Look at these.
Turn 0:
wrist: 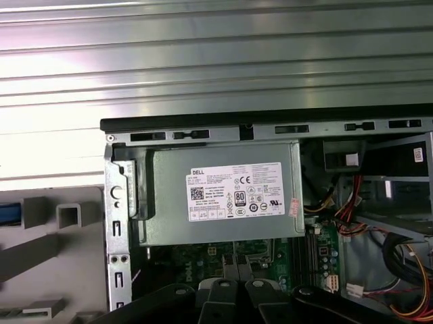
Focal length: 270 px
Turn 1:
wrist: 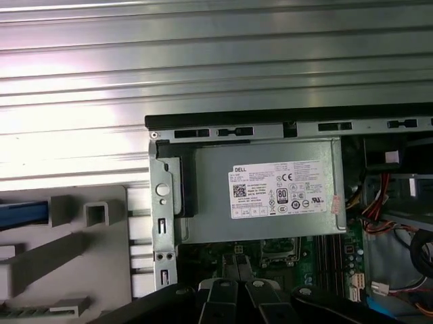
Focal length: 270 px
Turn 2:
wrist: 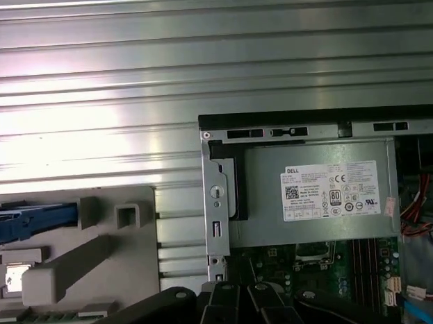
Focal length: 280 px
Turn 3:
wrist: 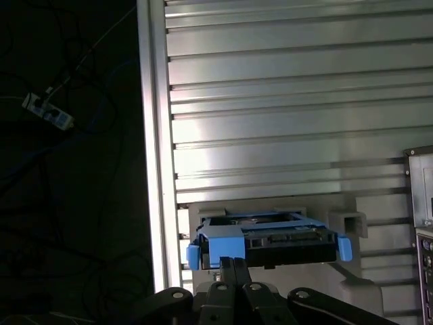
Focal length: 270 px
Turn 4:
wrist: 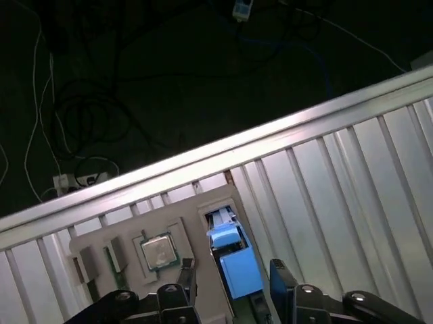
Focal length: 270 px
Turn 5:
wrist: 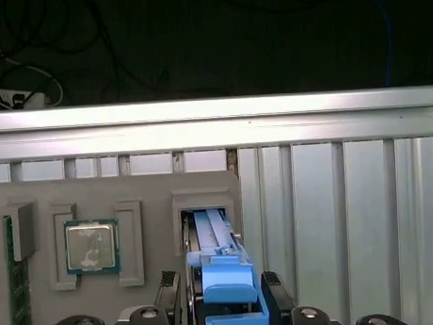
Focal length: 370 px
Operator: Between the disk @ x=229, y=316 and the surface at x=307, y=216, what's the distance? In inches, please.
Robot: 7.0
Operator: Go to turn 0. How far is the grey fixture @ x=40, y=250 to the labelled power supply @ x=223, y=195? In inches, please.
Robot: 10.3
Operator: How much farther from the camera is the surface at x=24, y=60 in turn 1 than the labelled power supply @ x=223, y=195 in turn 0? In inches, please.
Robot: 6.3
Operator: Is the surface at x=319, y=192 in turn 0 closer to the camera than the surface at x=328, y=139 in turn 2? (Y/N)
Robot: N
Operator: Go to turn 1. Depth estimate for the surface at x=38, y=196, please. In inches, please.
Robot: 14.3
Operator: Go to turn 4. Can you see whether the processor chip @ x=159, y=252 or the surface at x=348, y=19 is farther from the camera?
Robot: surface at x=348, y=19
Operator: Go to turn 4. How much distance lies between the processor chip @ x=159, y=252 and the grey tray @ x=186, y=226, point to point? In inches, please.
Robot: 1.6
